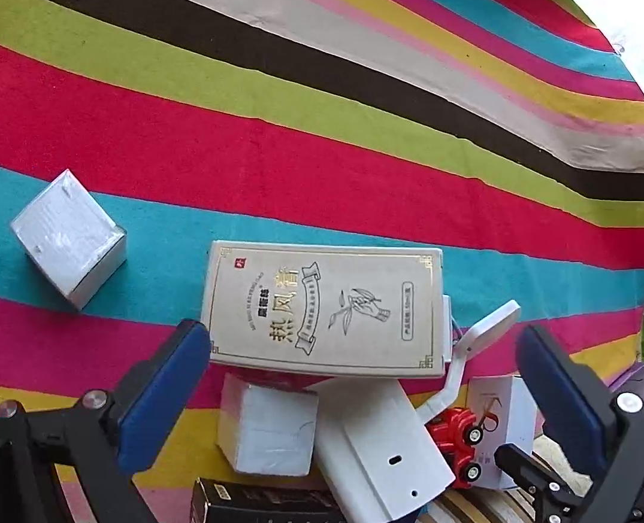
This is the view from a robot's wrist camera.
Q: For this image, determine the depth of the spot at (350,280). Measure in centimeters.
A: 13.5 cm
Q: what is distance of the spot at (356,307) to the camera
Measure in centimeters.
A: 13.2 cm
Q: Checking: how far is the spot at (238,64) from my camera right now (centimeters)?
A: 21.5 cm
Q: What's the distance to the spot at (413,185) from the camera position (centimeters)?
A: 26.0 cm
